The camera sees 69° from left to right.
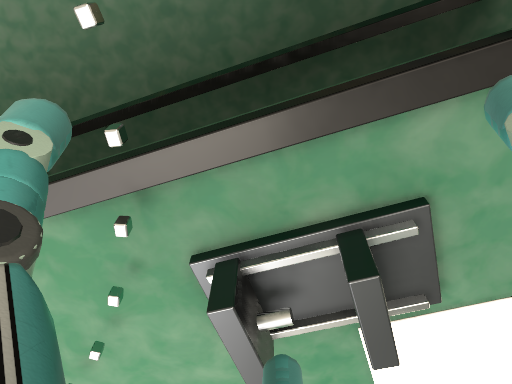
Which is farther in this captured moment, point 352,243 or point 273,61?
point 273,61

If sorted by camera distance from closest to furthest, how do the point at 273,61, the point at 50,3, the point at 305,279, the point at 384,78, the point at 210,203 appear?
the point at 384,78 < the point at 210,203 < the point at 305,279 < the point at 273,61 < the point at 50,3

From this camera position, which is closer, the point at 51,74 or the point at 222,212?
the point at 222,212

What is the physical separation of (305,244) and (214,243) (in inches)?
3.38

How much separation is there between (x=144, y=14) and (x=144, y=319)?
79.9 centimetres

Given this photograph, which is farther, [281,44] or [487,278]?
[281,44]

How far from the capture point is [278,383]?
6.25 inches

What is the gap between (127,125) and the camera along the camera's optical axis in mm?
1080

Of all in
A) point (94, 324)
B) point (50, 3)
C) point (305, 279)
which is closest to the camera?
point (305, 279)

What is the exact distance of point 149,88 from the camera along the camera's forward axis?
1025mm

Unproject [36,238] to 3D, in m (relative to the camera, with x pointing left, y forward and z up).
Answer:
(0.042, 0.072, -0.009)

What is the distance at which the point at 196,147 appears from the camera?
28.9 cm

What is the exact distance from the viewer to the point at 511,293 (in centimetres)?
37.6

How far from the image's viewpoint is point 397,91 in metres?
0.264

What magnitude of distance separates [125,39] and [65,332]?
0.782 metres

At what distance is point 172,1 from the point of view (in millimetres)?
917

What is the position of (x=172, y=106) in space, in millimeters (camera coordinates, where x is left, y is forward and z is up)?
(234, 1048, 240)

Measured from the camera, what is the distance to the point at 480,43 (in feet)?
0.837

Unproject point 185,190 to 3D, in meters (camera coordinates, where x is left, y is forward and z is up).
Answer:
(0.061, 0.326, 0.001)

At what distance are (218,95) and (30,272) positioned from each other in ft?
3.272

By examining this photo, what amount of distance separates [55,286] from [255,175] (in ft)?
0.807

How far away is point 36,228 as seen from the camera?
7.3 centimetres

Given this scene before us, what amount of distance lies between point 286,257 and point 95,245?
18.4cm
